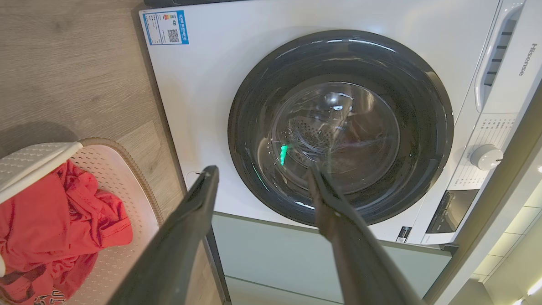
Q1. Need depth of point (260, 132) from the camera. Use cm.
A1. 54.6

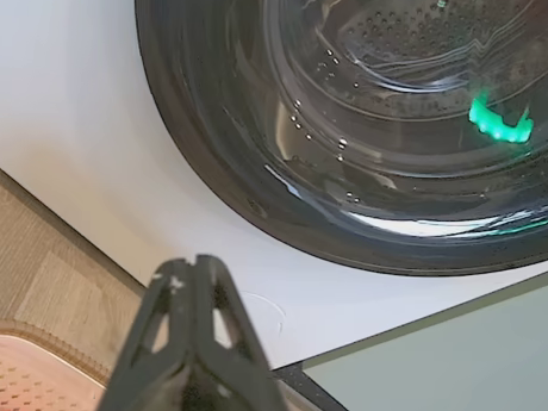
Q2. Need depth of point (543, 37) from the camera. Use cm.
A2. 48.8

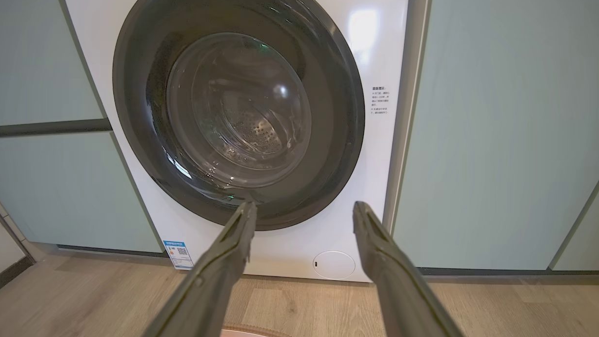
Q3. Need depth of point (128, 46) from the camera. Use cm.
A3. 42.0

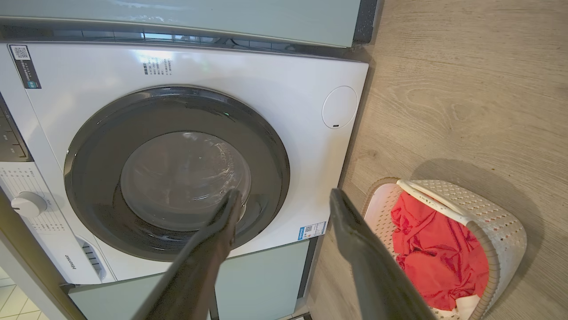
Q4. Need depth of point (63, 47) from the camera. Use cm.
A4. 36.1

